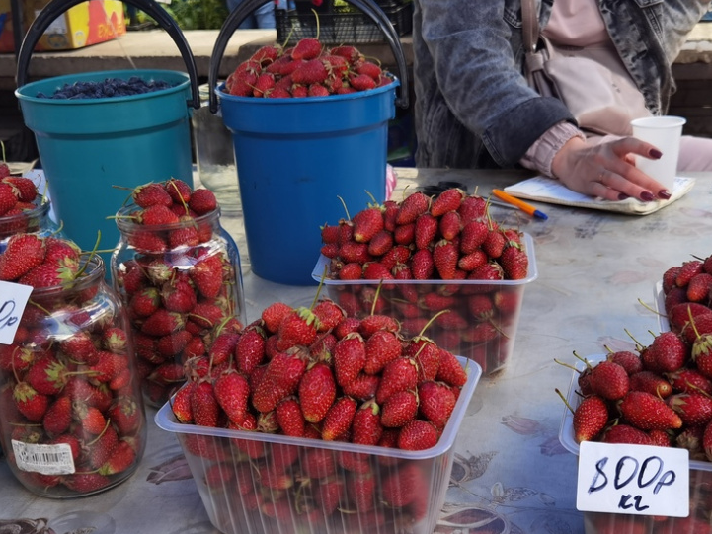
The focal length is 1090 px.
Where along the depth axis is the spiral notebook page, counting from the camera? Use millimeters. Reply in plain English.
It's about 1263 millimeters away.
Does the spot at pixel column 8, row 321 lie beyond 1000 millimeters of the camera? Reply YES or NO.
NO
Need the farther of the glass jar of strawberries at pixel column 63, row 374 and the blue plastic container at pixel column 305, row 147 from the camera. Reply in plain English.
Probably the blue plastic container.
Does the spot at pixel column 359, row 481 appear deeper in the image than the spot at pixel column 359, row 192? Reply YES or NO.
NO
